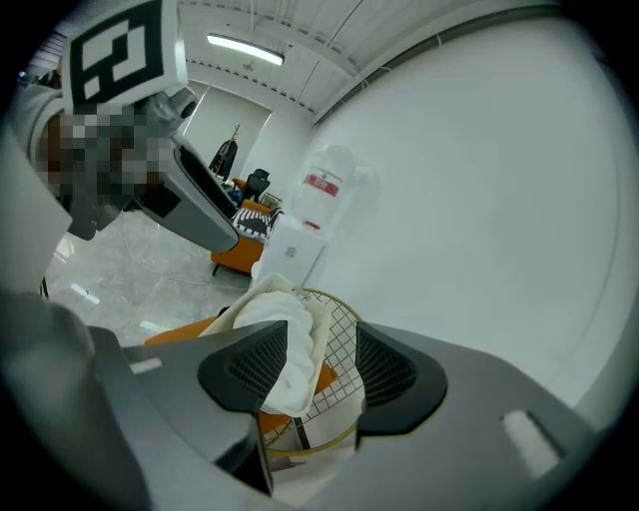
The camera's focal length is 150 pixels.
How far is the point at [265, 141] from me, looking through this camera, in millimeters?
2868 millimeters

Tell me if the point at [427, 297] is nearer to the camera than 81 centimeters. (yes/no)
yes

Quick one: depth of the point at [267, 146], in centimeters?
291.7 centimeters

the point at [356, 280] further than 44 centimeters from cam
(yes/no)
yes

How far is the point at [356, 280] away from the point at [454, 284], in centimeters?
34.1 centimeters

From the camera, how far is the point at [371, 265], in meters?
0.539 meters

